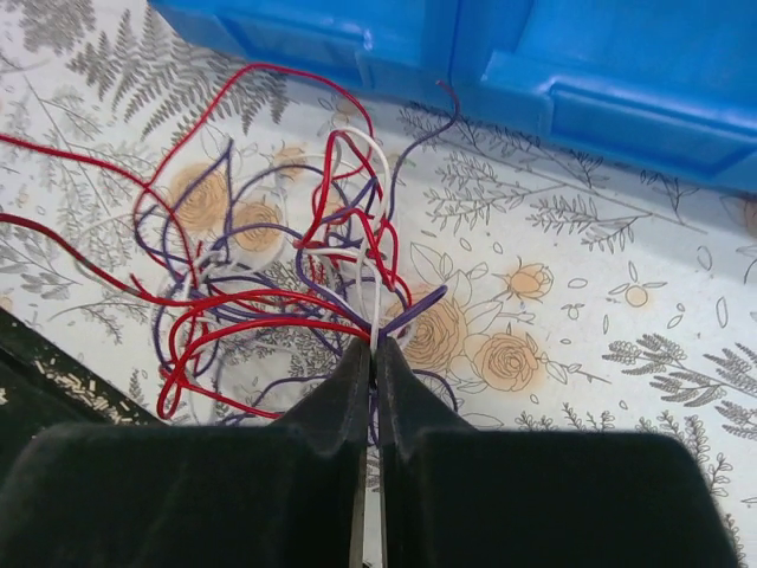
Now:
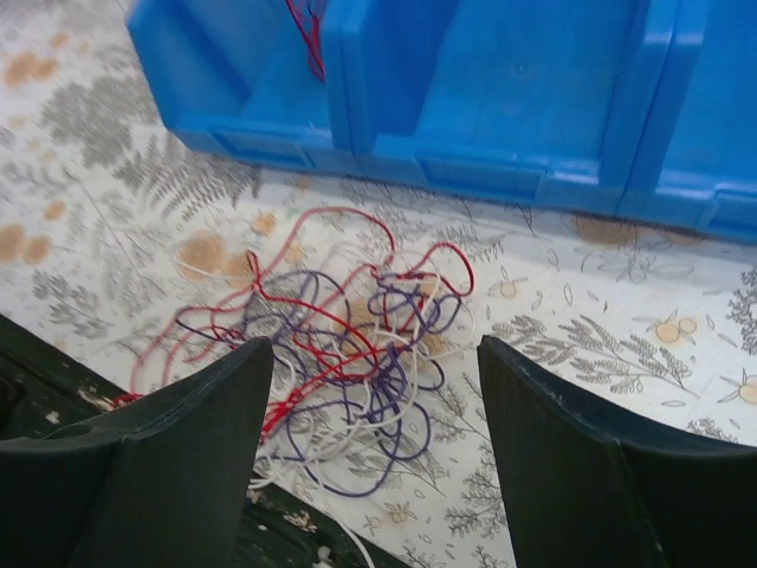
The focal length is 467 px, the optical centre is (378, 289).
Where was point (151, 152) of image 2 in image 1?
[125, 37]
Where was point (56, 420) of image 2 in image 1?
[3, 399]
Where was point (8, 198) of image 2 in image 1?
out of view
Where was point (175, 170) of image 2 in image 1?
[160, 69]
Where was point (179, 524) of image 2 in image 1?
on the gripper
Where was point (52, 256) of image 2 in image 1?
out of view
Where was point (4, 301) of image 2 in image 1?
out of view
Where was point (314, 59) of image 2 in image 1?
out of view
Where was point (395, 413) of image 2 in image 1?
hidden
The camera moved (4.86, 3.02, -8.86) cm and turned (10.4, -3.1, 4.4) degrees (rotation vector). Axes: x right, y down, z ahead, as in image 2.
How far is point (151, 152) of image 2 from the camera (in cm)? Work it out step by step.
In image 1: (125, 37)
Lens distortion: small
With the camera's turn undone = (125, 37) rotated by (-10.4, 3.1, -4.4) degrees = (160, 159)
Parallax in x = 160 - 151 = 9 px, too small to triangulate
Estimated depth: about 40.8 cm
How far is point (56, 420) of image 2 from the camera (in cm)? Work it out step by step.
In image 1: (3, 399)
Lens distortion: small
With the camera's turn undone = (3, 399) rotated by (-10.4, 3.1, -4.4) degrees = (33, 516)
Parallax in y = 516 - 420 = 96 px
Pixels from centre = 516 - 289 = 227 px
Depth = (focal length * move down - pixels from centre * move ahead) / parallax = (467 * 3.02 - 227 * (-8.86)) / 96 = (1410.34 - (-2011.22)) / 96 = 3421.56 / 96 = 35.6 cm
